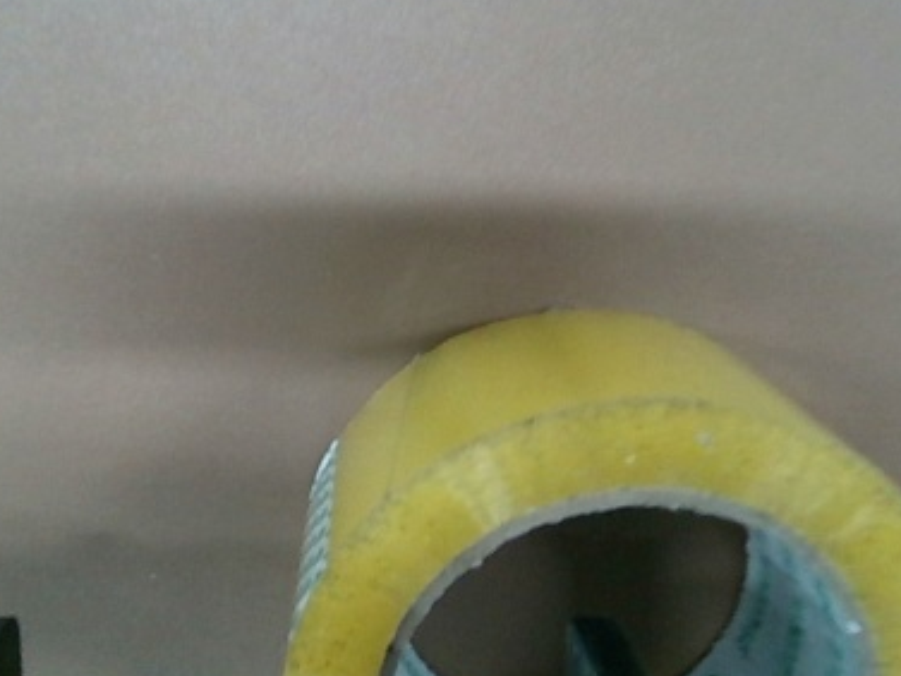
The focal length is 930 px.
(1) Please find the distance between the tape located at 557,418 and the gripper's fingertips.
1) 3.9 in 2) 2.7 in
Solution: 2
